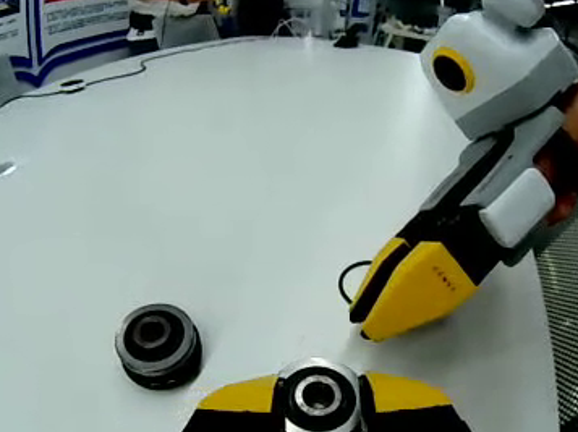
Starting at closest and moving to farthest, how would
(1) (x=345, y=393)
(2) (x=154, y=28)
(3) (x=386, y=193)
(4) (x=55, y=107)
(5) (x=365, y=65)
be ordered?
1. (1) (x=345, y=393)
2. (3) (x=386, y=193)
3. (4) (x=55, y=107)
4. (5) (x=365, y=65)
5. (2) (x=154, y=28)

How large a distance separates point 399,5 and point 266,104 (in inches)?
225.83

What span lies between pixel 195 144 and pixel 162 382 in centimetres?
29.5

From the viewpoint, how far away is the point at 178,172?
0.327 meters

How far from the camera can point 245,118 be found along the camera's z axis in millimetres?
458

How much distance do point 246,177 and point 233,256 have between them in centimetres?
11.1

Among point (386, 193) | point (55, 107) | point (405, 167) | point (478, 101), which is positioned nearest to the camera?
point (478, 101)

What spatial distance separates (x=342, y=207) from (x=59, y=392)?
0.241 meters

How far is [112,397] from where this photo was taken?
0.449ft

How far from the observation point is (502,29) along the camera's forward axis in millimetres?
128

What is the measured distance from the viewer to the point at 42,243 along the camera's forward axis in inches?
9.05

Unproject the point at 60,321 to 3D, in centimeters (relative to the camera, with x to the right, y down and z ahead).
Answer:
(-14.2, 6.4, 17.1)

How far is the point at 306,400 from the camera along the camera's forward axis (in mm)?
126

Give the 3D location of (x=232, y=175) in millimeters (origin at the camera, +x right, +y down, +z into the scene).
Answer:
(-54, -38, 321)

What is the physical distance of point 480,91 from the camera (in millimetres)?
147

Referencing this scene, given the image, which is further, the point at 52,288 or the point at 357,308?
the point at 52,288

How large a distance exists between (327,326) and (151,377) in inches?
3.82

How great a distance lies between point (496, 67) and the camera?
12.9cm

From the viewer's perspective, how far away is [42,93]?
0.702 m

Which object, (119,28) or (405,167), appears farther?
(119,28)

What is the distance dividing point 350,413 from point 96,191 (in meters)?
0.293

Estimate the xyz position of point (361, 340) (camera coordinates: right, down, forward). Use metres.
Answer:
(0.038, 0.067, 0.172)
